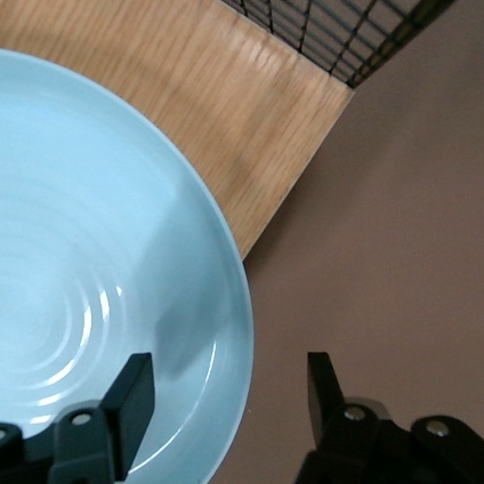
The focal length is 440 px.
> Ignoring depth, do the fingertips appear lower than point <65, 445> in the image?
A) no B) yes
A
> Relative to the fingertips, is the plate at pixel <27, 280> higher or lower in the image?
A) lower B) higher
B
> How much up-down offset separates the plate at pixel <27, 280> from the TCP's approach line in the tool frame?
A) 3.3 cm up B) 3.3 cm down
A
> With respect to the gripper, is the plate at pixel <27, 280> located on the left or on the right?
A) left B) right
A
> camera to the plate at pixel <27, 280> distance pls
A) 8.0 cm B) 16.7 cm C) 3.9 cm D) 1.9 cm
B
